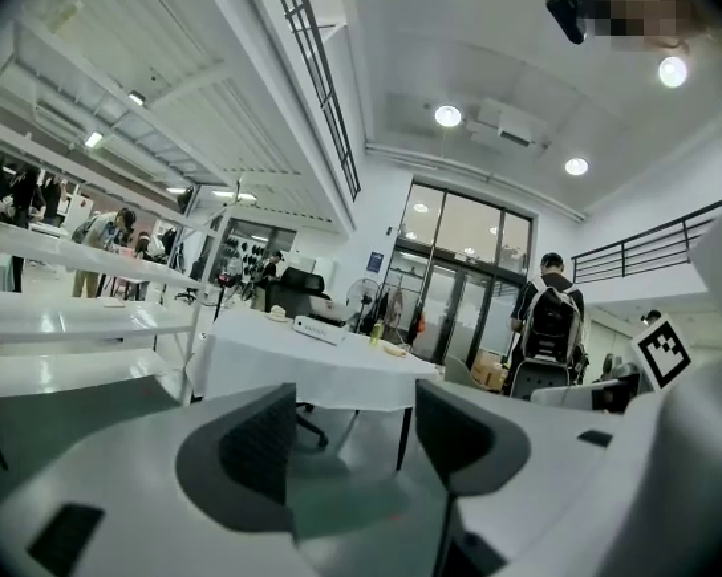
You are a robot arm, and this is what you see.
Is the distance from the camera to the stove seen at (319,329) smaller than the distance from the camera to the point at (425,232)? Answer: yes
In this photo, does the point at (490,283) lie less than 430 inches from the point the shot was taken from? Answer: yes
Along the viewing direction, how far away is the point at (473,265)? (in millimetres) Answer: Somewhere near 4426 millimetres.
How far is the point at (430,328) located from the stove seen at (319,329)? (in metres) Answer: ~3.951 metres
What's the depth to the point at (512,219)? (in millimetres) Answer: Looks like 4558 millimetres.
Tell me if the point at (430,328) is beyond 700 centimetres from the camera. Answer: no
